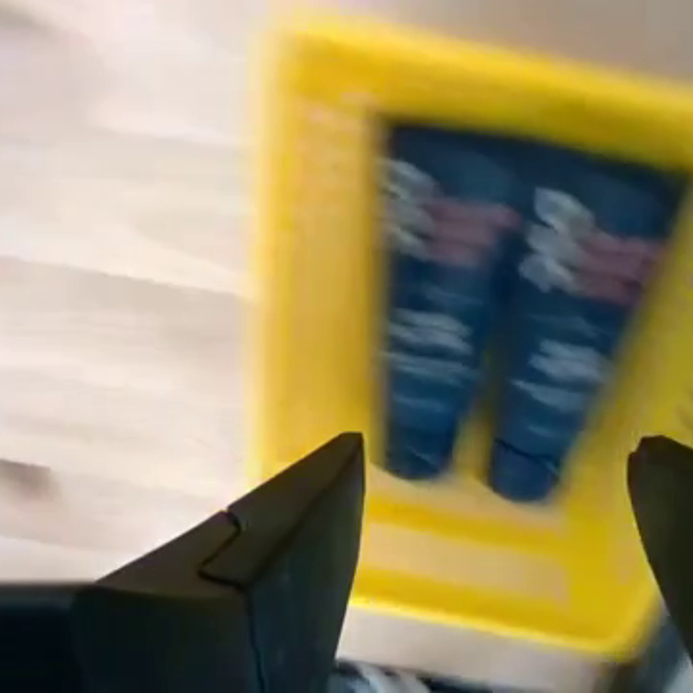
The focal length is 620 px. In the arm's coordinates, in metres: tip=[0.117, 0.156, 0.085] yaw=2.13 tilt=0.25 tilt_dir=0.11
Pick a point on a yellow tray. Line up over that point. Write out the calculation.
Yellow tray: at (476, 561)
Spot straight below the gripper: (503, 236)
Gap right in the image ~ -0.002 m
Gap up in the image ~ -0.147 m
Image right, in the arm's axes = (cos(yaw), sin(yaw)) = (cos(2.13), sin(2.13)) = (-0.531, 0.848)
Image up, in the arm's axes = (-sin(yaw), cos(yaw)) = (-0.848, -0.531)
Move = gap right * image right + gap up * image up = -0.002 * (-0.531, 0.848) + (-0.147) * (-0.848, -0.531) = (0.126, 0.076) m
New position = tip + move = (0.117, 0.156) + (0.126, 0.076) = (0.243, 0.232) m
Distance to move = sqrt(0.126**2 + 0.076**2) = 0.147 m
Lined up already (within 0.02 m)? 0.147 >= 0.02, so no
